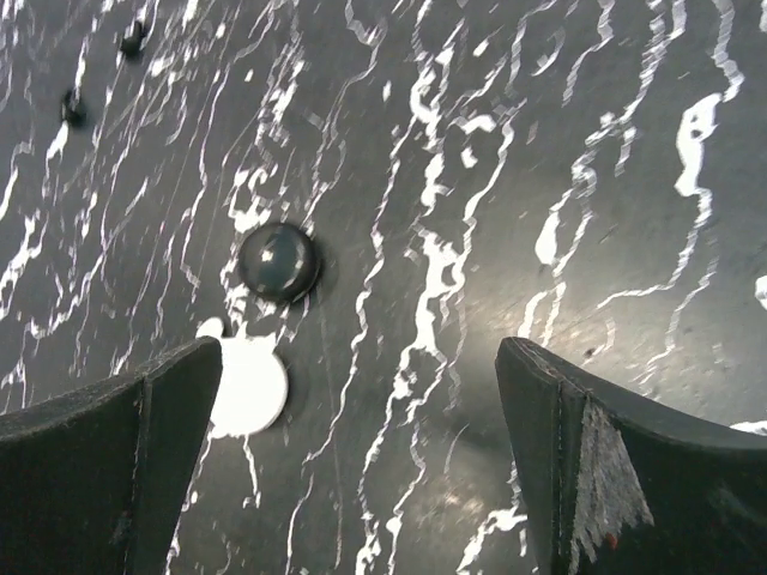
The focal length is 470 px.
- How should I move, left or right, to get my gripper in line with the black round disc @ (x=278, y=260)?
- Left.
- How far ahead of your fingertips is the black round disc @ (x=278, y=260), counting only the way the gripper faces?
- Approximately 0.102 meters.
